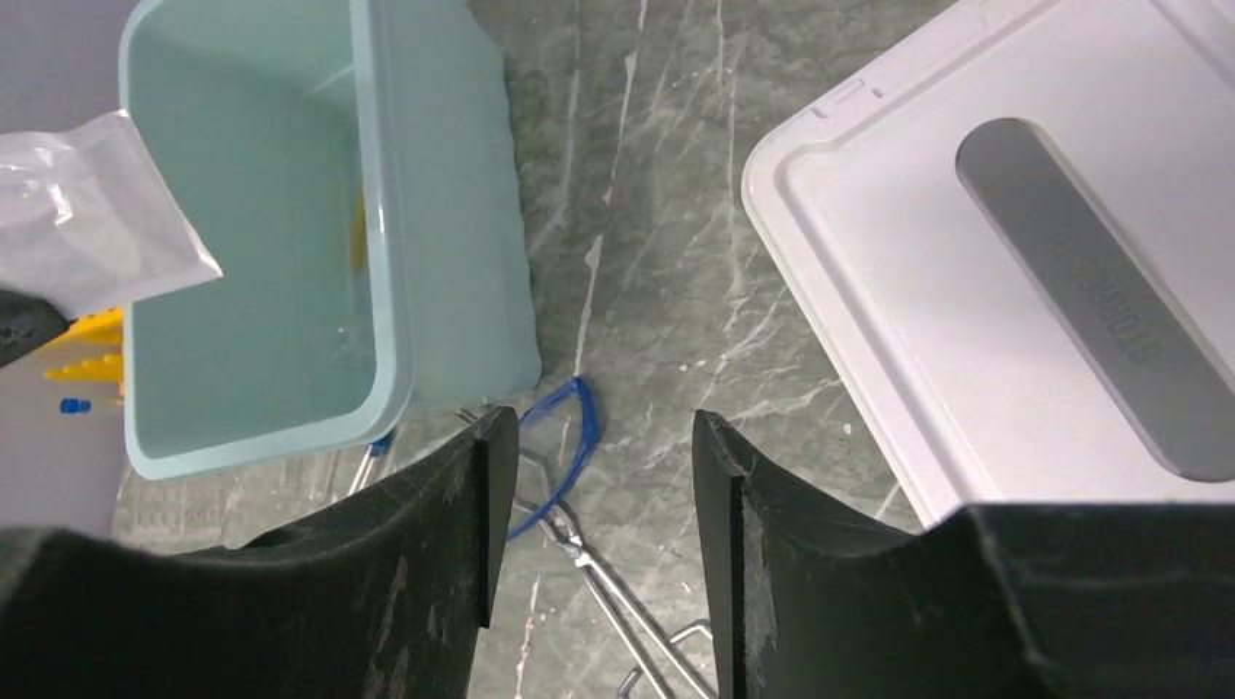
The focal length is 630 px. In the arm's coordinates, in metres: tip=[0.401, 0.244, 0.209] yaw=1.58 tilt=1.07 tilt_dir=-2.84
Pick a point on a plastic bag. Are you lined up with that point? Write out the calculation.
Plastic bag: pixel (101, 243)
Going straight down, the gripper lands at: (797, 427)
Gap right in the image ≈ -0.162 m
Gap up in the image ≈ 0.056 m
Image right, in the arm's axes = (cos(yaw), sin(yaw)) = (cos(1.58), sin(1.58)) = (-0.009, 1.000)
Image up, in the arm's axes = (-sin(yaw), cos(yaw)) = (-1.000, -0.009)
Move = gap right × image right + gap up × image up = -0.162 × (-0.009, 1.000) + 0.056 × (-1.000, -0.009) = (-0.055, -0.163) m
Goal = tip + move = (0.401, 0.244) + (-0.055, -0.163) = (0.346, 0.081) m
Length of the move = √((-0.055)² + (-0.163)²) = 0.172 m
Lined up (within 0.02 m)? 0.172 ≥ 0.02, so no
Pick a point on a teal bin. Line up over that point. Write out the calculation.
Teal bin: pixel (297, 98)
Going straight down, the gripper lands at: (797, 427)
Gap right in the image ≈ -0.344 m
Gap up in the image ≈ 0.239 m
Image right, in the arm's axes = (cos(yaw), sin(yaw)) = (cos(1.58), sin(1.58)) = (-0.009, 1.000)
Image up, in the arm's axes = (-sin(yaw), cos(yaw)) = (-1.000, -0.009)
Move = gap right × image right + gap up × image up = -0.344 × (-0.009, 1.000) + 0.239 × (-1.000, -0.009) = (-0.236, -0.346) m
Goal = tip + move = (0.401, 0.244) + (-0.236, -0.346) = (0.165, -0.102) m
Length of the move = √((-0.236)² + (-0.346)²) = 0.419 m
Lined up already (within 0.02 m)? 0.419 ≥ 0.02, so no
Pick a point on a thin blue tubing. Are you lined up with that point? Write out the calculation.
Thin blue tubing: pixel (573, 389)
Going straight down, the gripper lands at: (797, 427)
Gap right in the image ≈ -0.133 m
Gap up in the image ≈ 0.022 m
Image right, in the arm's axes = (cos(yaw), sin(yaw)) = (cos(1.58), sin(1.58)) = (-0.009, 1.000)
Image up, in the arm's axes = (-sin(yaw), cos(yaw)) = (-1.000, -0.009)
Move = gap right × image right + gap up × image up = -0.133 × (-0.009, 1.000) + 0.022 × (-1.000, -0.009) = (-0.021, -0.133) m
Goal = tip + move = (0.401, 0.244) + (-0.021, -0.133) = (0.380, 0.111) m
Length of the move = √((-0.021)² + (-0.133)²) = 0.135 m
Lined up (within 0.02 m)? 0.135 ≥ 0.02, so no
